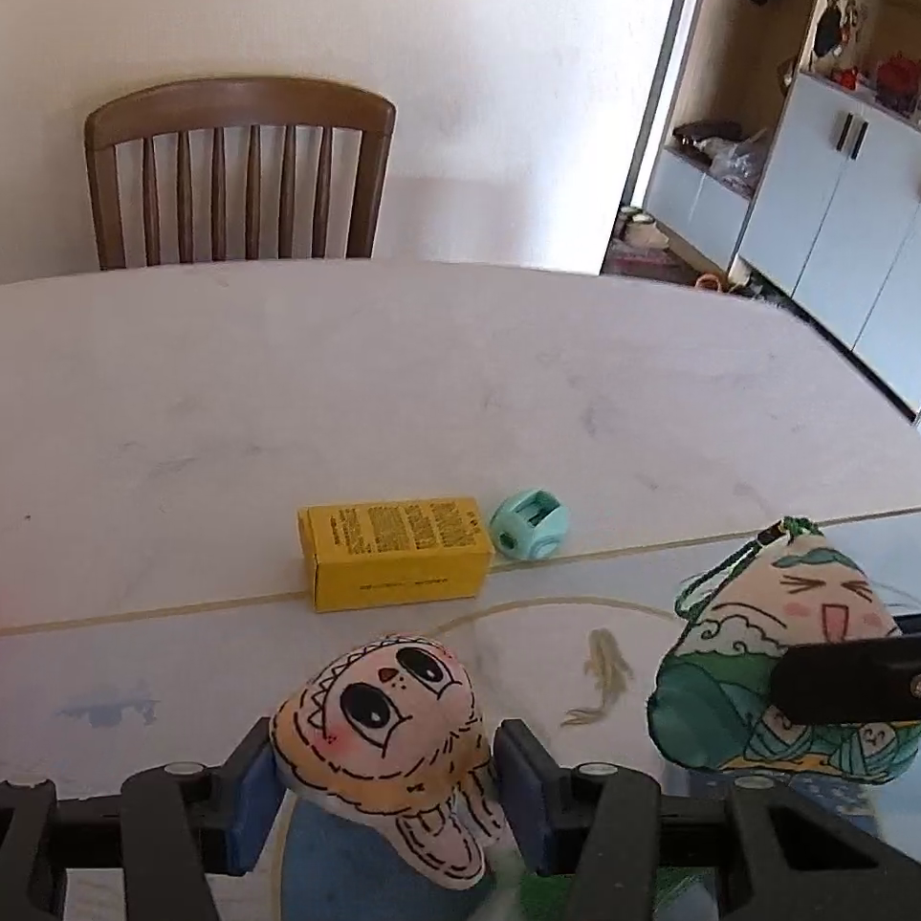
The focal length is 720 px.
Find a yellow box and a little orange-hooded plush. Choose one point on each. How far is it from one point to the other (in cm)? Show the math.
Yellow box: at (396, 554), depth: about 26.9 cm
Little orange-hooded plush: at (384, 740), depth: about 13.6 cm
Difference across the image: about 3.8 cm
Depth difference = 26.9 - 13.6 = 13.3 cm
Distance = sqrt(difference across the image^2 + depth difference^2) = sqrt(3.8^2 + 13.3^2) = 13.8 cm
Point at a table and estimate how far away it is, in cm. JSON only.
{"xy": [303, 405], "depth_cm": 37.5}
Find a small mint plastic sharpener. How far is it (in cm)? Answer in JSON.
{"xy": [530, 525], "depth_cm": 30.5}
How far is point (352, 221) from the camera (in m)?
1.034
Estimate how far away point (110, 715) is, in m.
0.242
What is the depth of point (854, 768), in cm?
15.3
